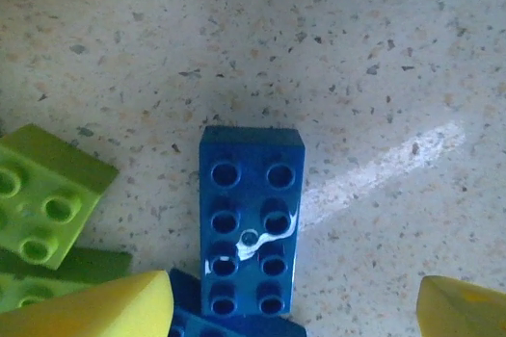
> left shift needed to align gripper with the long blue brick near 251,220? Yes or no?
Yes
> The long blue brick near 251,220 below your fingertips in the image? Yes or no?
No.
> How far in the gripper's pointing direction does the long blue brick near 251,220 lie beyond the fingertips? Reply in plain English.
Something like 1.1in.
